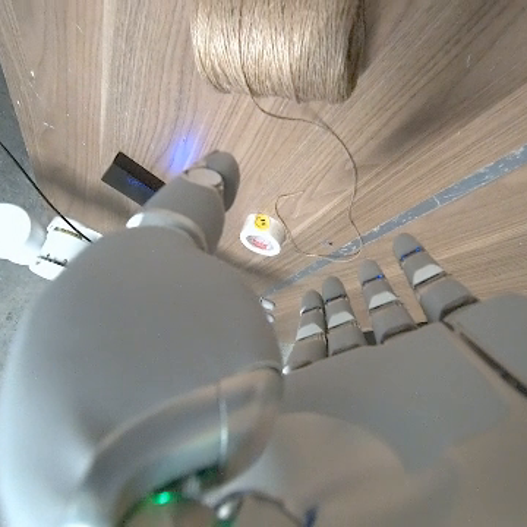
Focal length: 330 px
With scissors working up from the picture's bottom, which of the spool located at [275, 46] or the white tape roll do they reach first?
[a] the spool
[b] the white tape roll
[b] the white tape roll
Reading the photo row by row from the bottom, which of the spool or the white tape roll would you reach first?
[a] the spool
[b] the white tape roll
[b] the white tape roll
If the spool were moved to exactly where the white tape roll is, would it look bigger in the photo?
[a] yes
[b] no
[b] no
